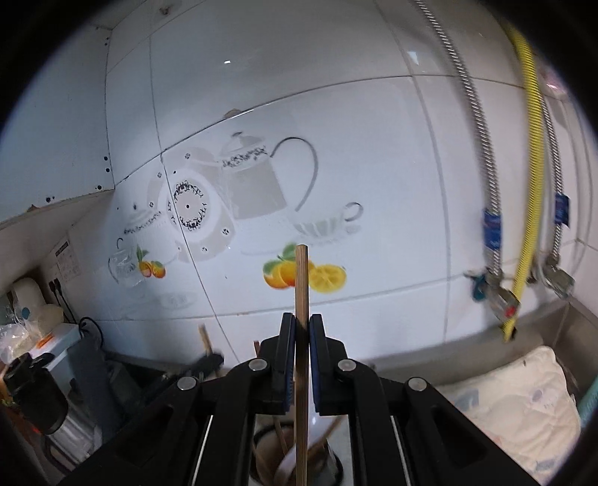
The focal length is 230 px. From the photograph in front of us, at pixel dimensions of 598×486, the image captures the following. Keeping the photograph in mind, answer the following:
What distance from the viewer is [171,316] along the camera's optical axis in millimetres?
341

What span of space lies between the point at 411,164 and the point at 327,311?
20.3cm

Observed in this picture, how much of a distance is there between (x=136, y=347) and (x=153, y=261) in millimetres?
279

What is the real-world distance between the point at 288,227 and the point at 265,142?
0.100m

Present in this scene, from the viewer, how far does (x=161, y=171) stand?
0.838 feet

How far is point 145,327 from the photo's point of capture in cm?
37.1

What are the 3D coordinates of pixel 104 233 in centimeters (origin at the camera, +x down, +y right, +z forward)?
(-4.6, -36.2, 30.9)

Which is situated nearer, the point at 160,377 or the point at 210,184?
the point at 210,184

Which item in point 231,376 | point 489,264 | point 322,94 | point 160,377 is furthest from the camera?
point 160,377

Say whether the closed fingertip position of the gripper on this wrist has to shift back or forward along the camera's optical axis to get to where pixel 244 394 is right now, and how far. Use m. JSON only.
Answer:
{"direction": "back", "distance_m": 0.066}

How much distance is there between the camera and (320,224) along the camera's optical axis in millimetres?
250

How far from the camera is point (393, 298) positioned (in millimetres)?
266

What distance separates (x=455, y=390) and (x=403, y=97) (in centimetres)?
40.7

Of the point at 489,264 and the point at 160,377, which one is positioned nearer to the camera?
the point at 489,264

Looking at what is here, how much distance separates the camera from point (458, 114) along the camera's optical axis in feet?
0.577

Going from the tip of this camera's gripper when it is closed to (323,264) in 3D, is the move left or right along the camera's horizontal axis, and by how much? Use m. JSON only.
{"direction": "right", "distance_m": 0.026}

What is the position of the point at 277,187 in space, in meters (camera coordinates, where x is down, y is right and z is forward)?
(-0.077, -0.025, 0.243)

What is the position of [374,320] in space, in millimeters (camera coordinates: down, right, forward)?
(82, 97, 281)

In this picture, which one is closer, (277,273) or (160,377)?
(277,273)

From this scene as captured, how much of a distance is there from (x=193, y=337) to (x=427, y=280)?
0.373 meters

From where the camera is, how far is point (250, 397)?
2.54 inches

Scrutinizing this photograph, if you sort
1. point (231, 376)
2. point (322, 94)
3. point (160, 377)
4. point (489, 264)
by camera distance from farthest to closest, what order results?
1. point (160, 377)
2. point (489, 264)
3. point (322, 94)
4. point (231, 376)

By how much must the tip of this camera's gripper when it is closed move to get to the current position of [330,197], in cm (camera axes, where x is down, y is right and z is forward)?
(-10.1, 3.2, 10.9)

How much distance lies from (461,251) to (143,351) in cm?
63.2

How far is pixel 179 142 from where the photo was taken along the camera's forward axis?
240 mm

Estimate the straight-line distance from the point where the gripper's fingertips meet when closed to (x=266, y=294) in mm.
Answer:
169

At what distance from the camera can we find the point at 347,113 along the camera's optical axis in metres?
0.203
